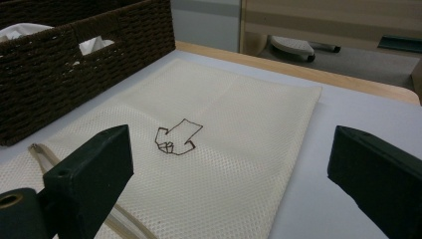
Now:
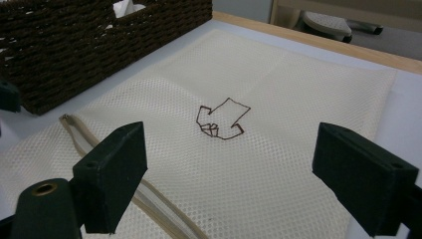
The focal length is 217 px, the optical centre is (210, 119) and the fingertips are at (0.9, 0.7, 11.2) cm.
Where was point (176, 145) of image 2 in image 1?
[135, 163]
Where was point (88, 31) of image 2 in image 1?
[55, 68]
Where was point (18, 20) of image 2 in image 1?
out of view
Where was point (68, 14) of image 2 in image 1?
[36, 55]
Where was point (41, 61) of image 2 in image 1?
[10, 97]
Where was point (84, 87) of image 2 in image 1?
[53, 118]
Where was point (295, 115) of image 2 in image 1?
[240, 129]
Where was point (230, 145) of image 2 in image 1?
[182, 160]
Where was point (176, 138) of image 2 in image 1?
[136, 157]
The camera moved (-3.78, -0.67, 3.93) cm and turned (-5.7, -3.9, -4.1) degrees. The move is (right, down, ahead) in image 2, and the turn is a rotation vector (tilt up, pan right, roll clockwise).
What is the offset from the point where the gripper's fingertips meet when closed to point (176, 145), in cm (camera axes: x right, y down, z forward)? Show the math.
Same point in image 1: (135, 163)
Lens distortion: small
With the camera's turn undone = (135, 163) rotated by (5.7, 3.9, 4.1) degrees = (150, 135)
Disparity in x = 150 - 176 = -26 px
Pixels from centre = 150 - 210 = -60 px
Depth = (focal length × move right - pixels from centre × move ahead) / disparity = (217 × (-3.78) - (-60) × 3.93) / (-26) = (-820.26 - (-235.8)) / (-26) = -584.46 / (-26) = 22.5 cm
Right of the camera = (x - centre x) × depth / focal length = (176 - 210) × 22.5 / 217 = -3.5 cm
Down from the camera = (y - centre y) × depth / focal length = (145 - 119) × 22.5 / 217 = 2.7 cm
From the fingertips = (right, down, depth) - fingertips = (-3.5, 2.7, 22.5) - (0.9, 0.7, 11.2) = (-4.4, 2.0, 11.3) cm
Is that point where the fingertips would close? no
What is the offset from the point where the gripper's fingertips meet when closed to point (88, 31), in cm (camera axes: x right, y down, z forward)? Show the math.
Same point in image 1: (55, 68)
Lens distortion: small
With the camera's turn undone = (55, 68) rotated by (5.7, 3.9, 4.1) degrees = (77, 37)
Disparity in x = 77 - 88 = -11 px
Pixels from centre = 77 - 210 = -133 px
Depth = (focal length × move right - pixels from centre × move ahead) / disparity = (217 × (-3.78) - (-133) × 3.93) / (-11) = (-820.26 - (-522.69)) / (-11) = -297.57 / (-11) = 27.1 cm
Right of the camera ≈ -15.5 cm
Down from the camera ≈ -11.1 cm
From the fingertips = (right, down, depth) - fingertips = (-15.5, -11.1, 27.1) - (0.9, 0.7, 11.2) = (-16.4, -11.8, 15.9) cm
Is that point where the fingertips would close? no
